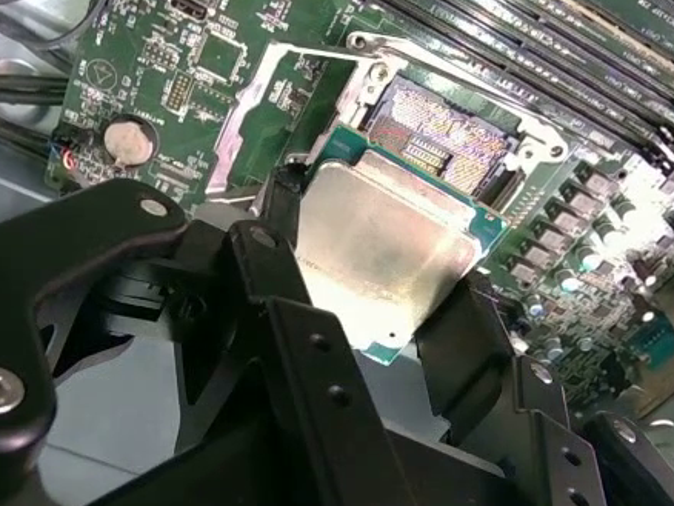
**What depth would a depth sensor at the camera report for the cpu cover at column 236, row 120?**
25.2 centimetres

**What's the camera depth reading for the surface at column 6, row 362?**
6.5 centimetres

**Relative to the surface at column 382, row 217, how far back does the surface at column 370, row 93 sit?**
10.1 centimetres

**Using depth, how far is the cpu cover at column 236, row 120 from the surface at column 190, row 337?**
15.8 centimetres

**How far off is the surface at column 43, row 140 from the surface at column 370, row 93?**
15.0 centimetres

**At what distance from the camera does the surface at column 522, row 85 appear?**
23.9 centimetres

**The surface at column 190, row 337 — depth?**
11.1 centimetres

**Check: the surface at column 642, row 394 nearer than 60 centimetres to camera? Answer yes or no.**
Yes

